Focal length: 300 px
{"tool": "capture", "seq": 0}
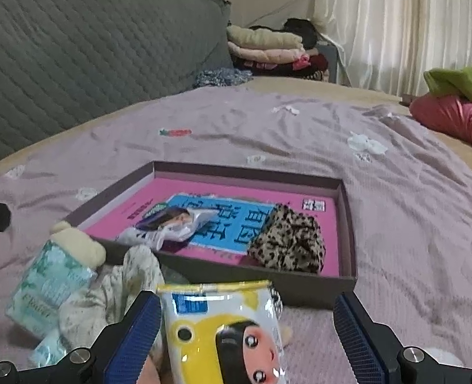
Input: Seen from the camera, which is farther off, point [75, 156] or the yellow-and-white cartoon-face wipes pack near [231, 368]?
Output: point [75, 156]
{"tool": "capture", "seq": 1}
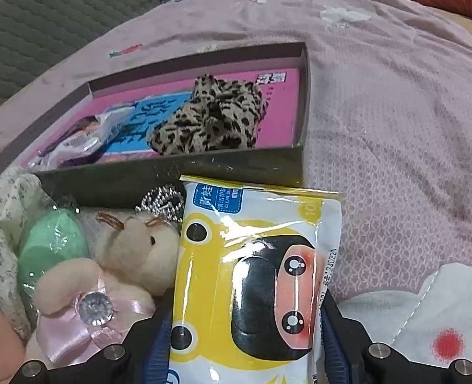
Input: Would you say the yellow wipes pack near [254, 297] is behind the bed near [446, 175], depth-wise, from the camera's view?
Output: no
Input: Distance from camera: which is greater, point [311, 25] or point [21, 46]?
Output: point [21, 46]
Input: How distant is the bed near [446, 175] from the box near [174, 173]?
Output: 16.1 cm
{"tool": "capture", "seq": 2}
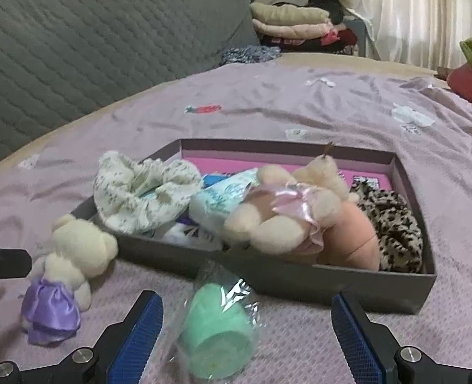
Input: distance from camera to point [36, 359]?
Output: 15.3 cm
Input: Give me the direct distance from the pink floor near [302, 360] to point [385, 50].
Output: 288.2 cm
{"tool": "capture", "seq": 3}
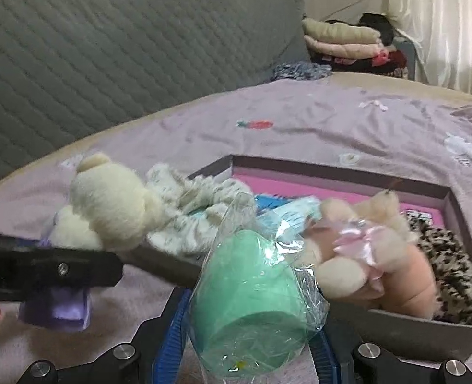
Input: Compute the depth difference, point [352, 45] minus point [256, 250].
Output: 149.4 cm
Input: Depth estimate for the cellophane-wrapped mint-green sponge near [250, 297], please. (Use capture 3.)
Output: 8.7 cm
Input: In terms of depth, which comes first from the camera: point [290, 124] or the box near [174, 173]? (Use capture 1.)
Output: the box near [174, 173]
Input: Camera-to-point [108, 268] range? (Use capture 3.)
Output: 13.9 cm
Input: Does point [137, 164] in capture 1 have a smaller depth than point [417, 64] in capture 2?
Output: yes
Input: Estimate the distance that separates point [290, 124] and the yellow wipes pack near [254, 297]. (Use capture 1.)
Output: 13.6 cm
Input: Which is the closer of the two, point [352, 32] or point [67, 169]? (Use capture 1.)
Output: point [67, 169]
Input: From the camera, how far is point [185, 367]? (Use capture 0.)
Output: 14.5 cm
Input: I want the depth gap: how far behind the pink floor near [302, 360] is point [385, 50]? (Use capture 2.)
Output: 211.8 cm
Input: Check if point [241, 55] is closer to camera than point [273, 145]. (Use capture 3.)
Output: no
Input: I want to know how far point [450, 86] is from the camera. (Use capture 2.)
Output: 81.6 cm
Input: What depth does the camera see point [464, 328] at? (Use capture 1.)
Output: 8.2 cm
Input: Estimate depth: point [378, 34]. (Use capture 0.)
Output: 224.4 cm
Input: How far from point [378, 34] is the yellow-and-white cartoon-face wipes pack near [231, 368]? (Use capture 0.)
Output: 294.1 cm
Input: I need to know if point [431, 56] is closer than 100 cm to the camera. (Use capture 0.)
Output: no
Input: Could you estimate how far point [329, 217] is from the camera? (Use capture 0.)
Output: 35.8 cm
